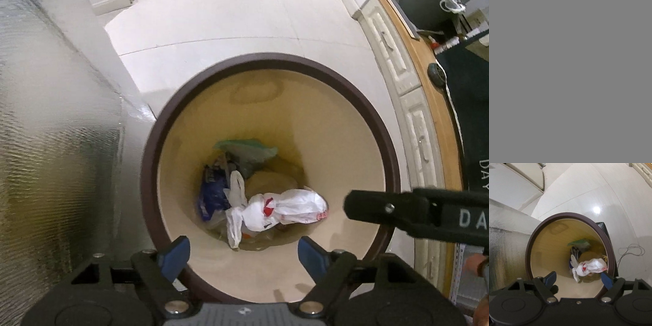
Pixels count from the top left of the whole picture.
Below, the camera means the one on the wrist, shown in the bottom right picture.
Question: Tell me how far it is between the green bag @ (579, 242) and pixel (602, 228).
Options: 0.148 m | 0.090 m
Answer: 0.148 m

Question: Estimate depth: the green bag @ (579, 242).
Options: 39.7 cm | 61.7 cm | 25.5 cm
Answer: 39.7 cm

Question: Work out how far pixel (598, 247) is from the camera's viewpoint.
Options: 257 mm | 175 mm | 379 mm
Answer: 379 mm

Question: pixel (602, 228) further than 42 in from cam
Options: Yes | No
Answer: No

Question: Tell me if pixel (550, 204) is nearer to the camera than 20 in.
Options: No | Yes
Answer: No

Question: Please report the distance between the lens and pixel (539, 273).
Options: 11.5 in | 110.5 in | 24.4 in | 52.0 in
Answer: 11.5 in

